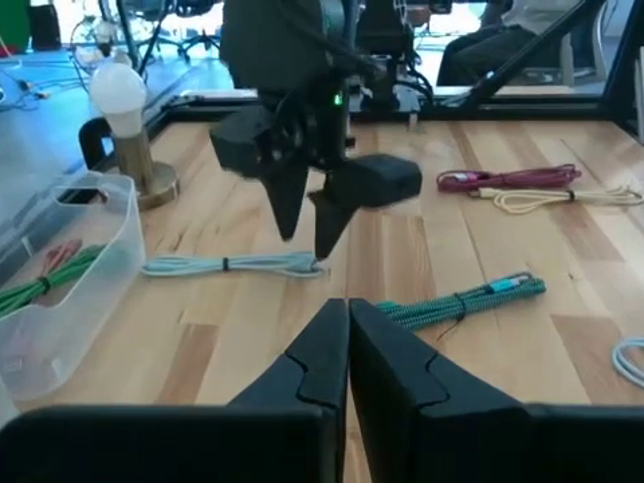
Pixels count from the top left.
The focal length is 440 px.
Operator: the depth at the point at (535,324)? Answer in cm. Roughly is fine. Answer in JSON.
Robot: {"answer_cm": 34}
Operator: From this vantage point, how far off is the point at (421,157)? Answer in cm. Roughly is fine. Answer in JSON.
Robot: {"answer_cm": 60}
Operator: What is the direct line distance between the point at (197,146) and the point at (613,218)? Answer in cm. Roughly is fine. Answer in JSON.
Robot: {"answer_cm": 55}
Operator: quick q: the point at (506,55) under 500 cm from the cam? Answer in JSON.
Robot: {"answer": true}
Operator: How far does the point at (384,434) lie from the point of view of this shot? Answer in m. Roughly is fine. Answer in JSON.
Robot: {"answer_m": 0.07}
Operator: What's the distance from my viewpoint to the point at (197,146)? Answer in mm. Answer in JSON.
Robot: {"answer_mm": 660}
